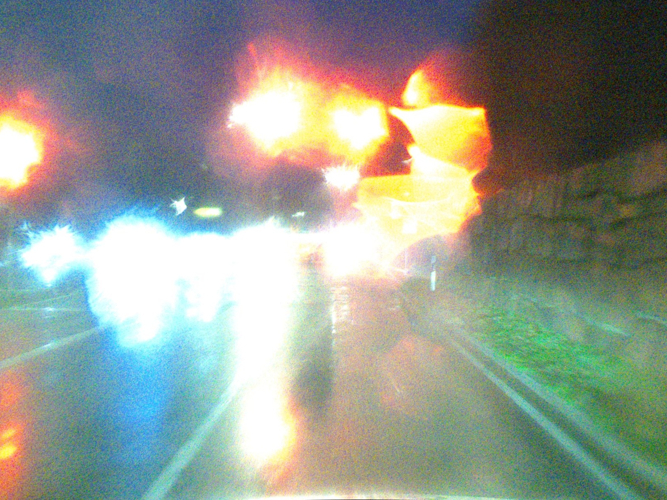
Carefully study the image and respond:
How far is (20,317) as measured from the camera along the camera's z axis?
12.5 metres

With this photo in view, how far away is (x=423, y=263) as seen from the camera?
2859 centimetres

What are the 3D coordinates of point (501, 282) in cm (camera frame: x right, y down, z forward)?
(333, 62, 1322)

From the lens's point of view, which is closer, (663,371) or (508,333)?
(663,371)

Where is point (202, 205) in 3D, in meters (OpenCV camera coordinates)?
(-7.34, -2.39, 38.03)

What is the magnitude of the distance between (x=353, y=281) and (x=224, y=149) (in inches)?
524

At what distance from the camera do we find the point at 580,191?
952 centimetres

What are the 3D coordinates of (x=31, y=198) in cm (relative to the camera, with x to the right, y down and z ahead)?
(-2071, -336, 4699)

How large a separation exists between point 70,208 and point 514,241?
3405cm

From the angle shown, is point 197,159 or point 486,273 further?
point 197,159

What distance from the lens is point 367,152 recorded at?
2836 centimetres

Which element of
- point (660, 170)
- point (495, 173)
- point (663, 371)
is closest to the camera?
point (663, 371)

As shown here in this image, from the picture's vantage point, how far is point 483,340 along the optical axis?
10362 millimetres

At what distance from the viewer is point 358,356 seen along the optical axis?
351 inches

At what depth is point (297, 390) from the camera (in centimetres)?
706

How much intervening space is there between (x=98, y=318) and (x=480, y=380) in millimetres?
8067

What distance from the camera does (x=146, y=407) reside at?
6307 mm

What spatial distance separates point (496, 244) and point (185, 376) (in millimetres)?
8401

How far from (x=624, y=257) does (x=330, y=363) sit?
3.70m

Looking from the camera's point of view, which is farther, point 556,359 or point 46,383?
point 556,359

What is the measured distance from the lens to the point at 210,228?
38114mm

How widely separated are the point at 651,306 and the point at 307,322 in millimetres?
7034

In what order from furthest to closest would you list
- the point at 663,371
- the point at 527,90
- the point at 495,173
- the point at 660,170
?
the point at 495,173, the point at 527,90, the point at 660,170, the point at 663,371
